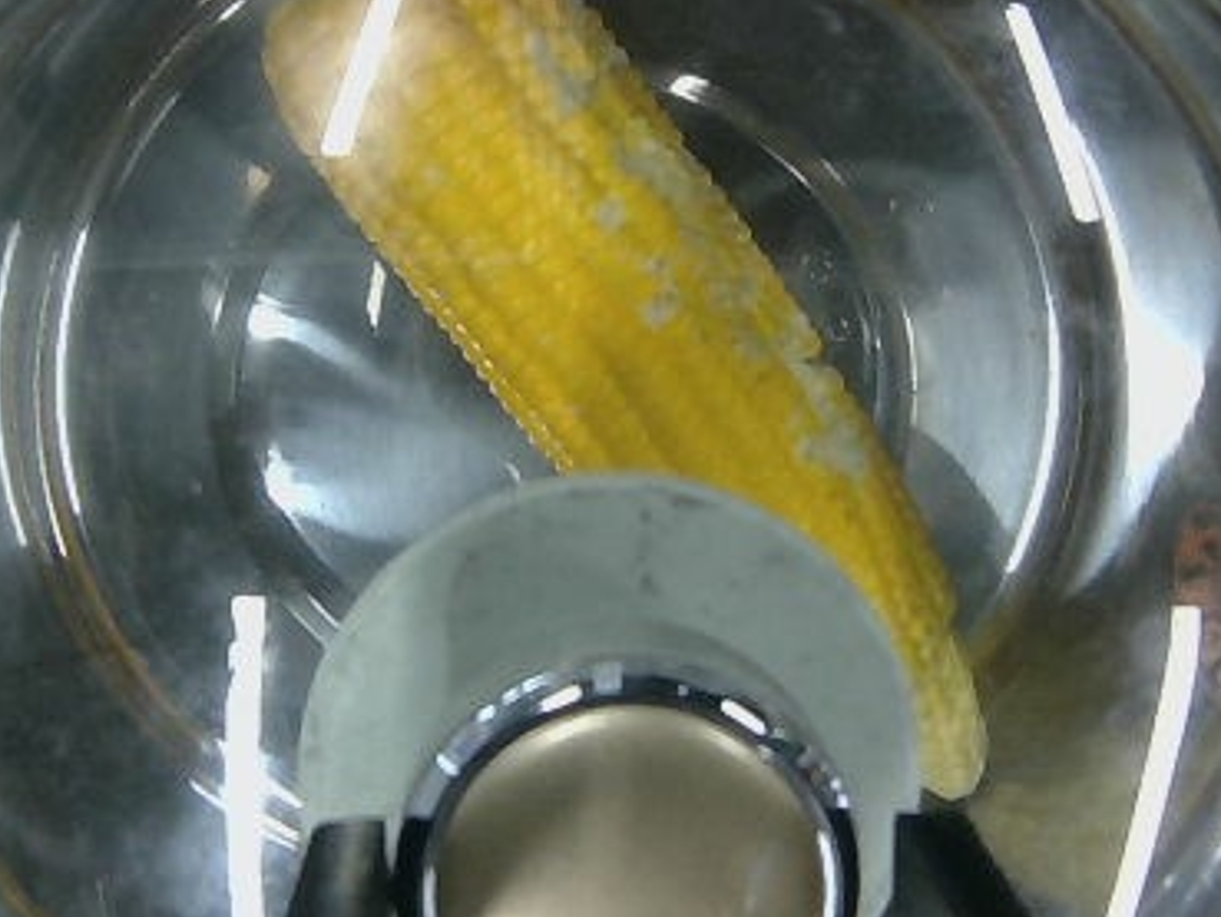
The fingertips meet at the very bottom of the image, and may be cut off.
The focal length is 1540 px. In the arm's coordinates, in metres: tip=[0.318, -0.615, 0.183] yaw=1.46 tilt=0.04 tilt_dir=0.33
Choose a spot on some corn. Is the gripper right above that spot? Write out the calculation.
Corn: pixel (464, 104)
Going straight down, the gripper lands at: (639, 898)
Offset right in the picture ≈ -0.017 m
Offset up in the picture ≈ 0.083 m
Picture right, in the arm's axes = (cos(yaw), sin(yaw)) = (cos(1.46), sin(1.46)) = (0.111, 0.994)
Picture up, in the arm's axes = (-sin(yaw), cos(yaw)) = (-0.994, 0.111)
Move = offset right × picture right + offset up × picture up = -0.017 × (0.111, 0.994) + 0.083 × (-0.994, 0.111) = (-0.084, -0.008) m
New position = tip + move = (0.318, -0.615) + (-0.084, -0.008) = (0.234, -0.623) m
Distance to move = √((-0.084)² + (-0.008)²) = 0.084 m
Lined up (within 0.02 m)? 0.084 ≥ 0.02, so no
